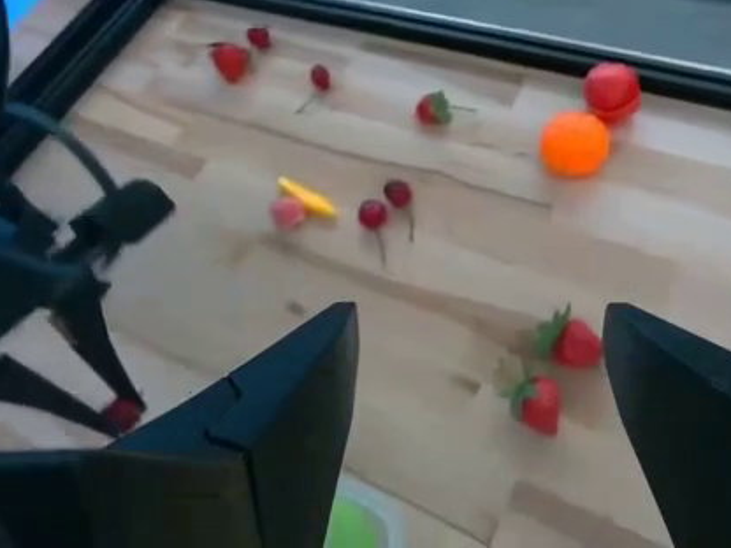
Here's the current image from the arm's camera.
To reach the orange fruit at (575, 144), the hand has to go right.
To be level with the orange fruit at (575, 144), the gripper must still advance 323 mm.
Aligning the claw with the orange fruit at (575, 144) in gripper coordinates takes 87 mm to the right and 35 mm down.
